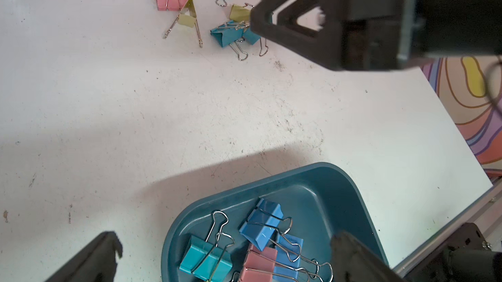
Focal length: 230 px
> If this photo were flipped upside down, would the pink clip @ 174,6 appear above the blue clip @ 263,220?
no
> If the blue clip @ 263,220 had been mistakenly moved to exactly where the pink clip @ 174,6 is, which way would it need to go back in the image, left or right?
right
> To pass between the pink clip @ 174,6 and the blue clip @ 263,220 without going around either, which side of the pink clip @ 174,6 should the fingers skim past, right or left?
right
